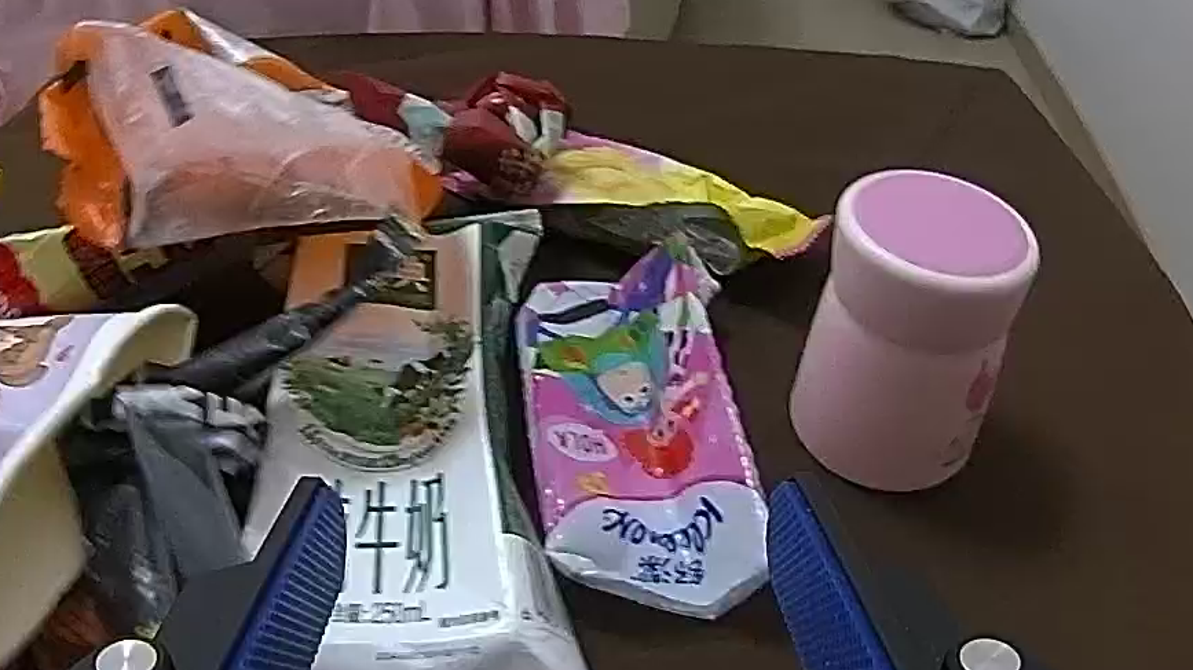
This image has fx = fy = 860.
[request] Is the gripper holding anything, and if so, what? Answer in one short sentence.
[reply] The gripper's jaws are open and don't appear to be gripping anything.
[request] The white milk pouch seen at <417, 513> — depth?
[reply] 16.5 cm
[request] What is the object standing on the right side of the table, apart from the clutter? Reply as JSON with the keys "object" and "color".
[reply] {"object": "cup-like container", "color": "pink"}
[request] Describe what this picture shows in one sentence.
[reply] A gripper with blue pads reaches over a dark brown table cluttered with crumpled wrappers, used drink packaging and a pink container.
